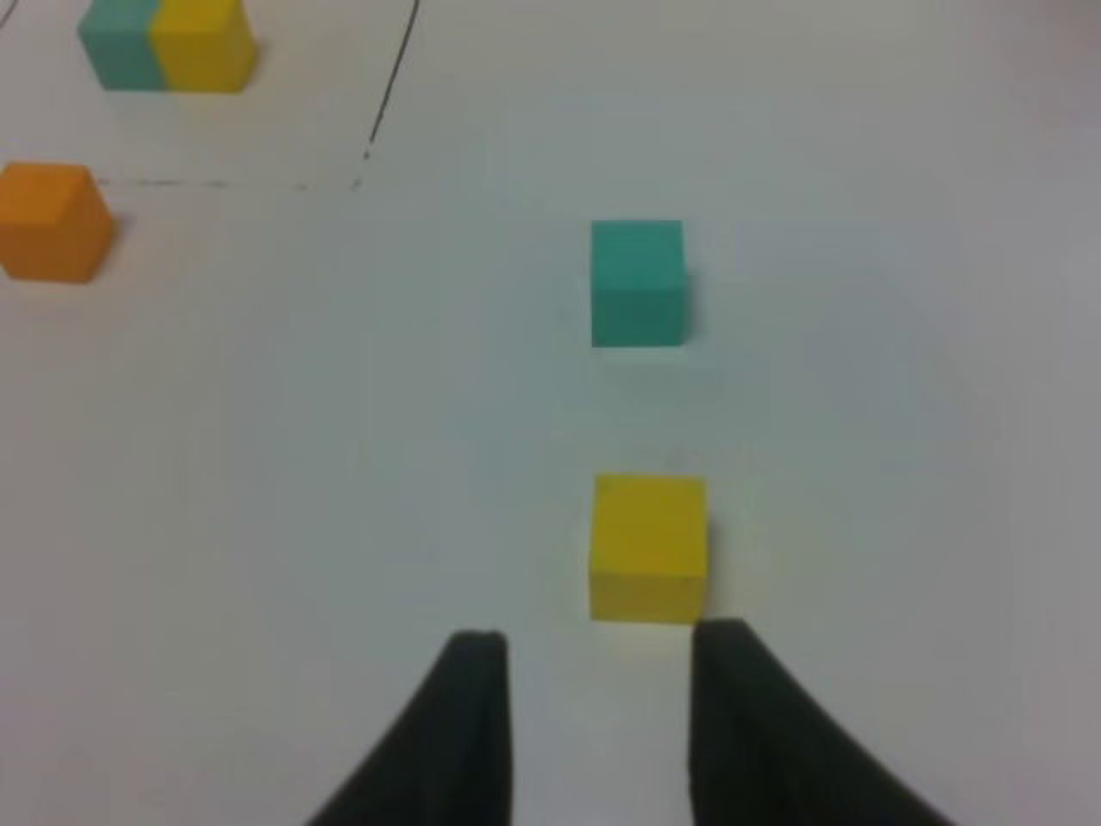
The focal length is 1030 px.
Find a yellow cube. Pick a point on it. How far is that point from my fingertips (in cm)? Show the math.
Where the fingertips would meet: at (587, 685), depth ~ 12.0 cm
Yellow cube: at (649, 548), depth ~ 34.2 cm
Forward = object depth - fingertip depth = 34.2 - 12.0 = 22.2 cm
Right of the fingertips ~ 2.9 cm
Down from the fingertips ~ 1.2 cm
Total distance = sqrt(forward**2 + right**2 + down**2) = sqrt(22.2**2 + 2.9**2 + 1.2**2) = 22.4 cm
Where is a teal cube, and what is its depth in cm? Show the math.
Position in the image: (637, 283)
Edges: (639, 221), (639, 346)
Span in the image = 346 - 221 = 125 px
Actual span ~ 5.2 cm
Depth = focal length * actual span / span in the image = 1030 * 5.2 / 125 = 42.8 cm
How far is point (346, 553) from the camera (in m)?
0.38
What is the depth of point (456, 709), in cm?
9.6
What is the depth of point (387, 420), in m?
0.42
